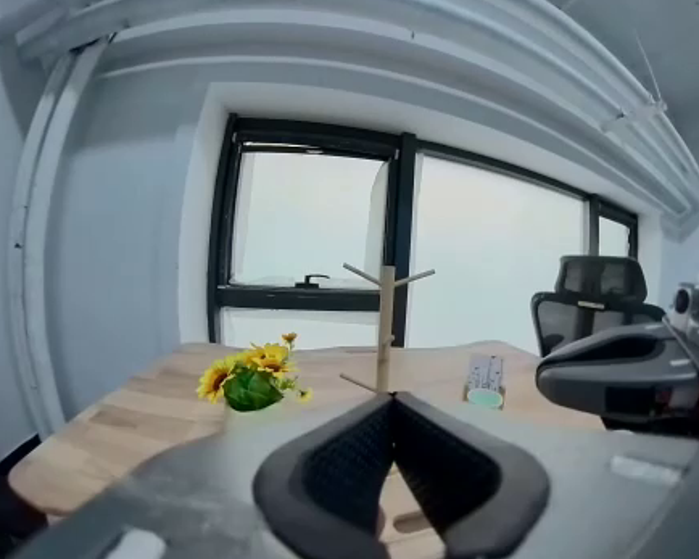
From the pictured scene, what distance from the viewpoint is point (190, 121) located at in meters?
0.804

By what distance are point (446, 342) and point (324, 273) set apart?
801 millimetres

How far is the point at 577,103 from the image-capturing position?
0.751 metres

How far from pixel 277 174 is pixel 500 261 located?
138.1cm

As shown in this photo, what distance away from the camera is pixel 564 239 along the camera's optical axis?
1.371 m

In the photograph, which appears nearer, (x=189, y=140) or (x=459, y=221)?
(x=189, y=140)

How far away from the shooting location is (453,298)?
1.307 meters

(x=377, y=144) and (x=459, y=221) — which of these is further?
(x=459, y=221)

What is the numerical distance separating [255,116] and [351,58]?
1.851ft

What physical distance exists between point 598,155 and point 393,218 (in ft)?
5.005

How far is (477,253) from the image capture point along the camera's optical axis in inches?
51.43

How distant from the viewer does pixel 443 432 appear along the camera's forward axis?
0.071 metres

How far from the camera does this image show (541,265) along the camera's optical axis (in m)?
1.358

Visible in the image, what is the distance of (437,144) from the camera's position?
118.7cm

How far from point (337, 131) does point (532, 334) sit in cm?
177.7

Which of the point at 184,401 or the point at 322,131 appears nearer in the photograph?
the point at 184,401

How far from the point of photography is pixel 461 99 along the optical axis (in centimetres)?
90.7

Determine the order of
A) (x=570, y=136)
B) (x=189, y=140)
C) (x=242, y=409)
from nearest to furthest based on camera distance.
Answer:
(x=242, y=409)
(x=189, y=140)
(x=570, y=136)

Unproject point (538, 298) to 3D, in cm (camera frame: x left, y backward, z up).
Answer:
(-75.9, -80.6, -8.6)

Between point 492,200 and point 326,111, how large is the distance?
1084 millimetres

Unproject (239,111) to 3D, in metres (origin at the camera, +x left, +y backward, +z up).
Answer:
(0.579, -1.045, 0.828)

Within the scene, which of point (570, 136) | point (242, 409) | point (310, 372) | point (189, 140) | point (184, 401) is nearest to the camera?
point (242, 409)

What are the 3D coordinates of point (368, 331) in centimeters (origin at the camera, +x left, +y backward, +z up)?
(-9.5, -127.6, -27.5)
